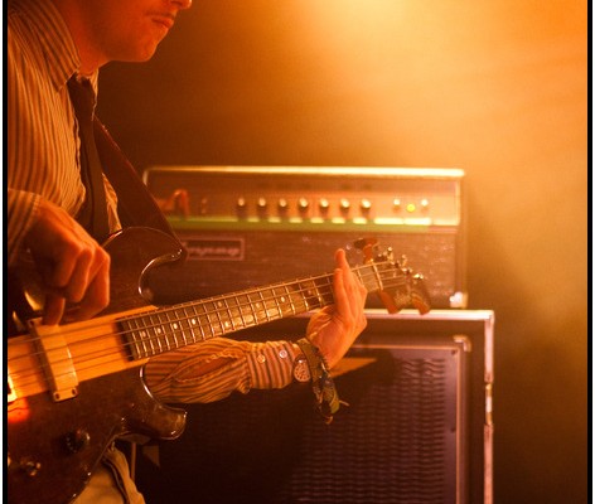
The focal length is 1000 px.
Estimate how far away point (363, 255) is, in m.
1.87
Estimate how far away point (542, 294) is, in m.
2.07
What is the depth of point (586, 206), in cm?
207.9
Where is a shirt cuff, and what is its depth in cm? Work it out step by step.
Location: (271, 364)
Endpoints: (252, 387), (289, 342)
Size in pixels = √((289 - 252)² + (387 - 342)²) = 58 px
Actual size ≈ 10.0 cm
Depth = focal length · actual size / size in pixels = 1000 · 10.0 / 58 = 172.4 cm
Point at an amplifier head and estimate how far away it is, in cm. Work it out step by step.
Location: (310, 222)
Endpoints: (169, 219), (462, 227)
Size in pixels = √((462 - 169)² + (227 - 219)²) = 293 px
Actual size ≈ 55.9 cm
Depth = focal length · actual size / size in pixels = 1000 · 55.9 / 293 = 190.8 cm
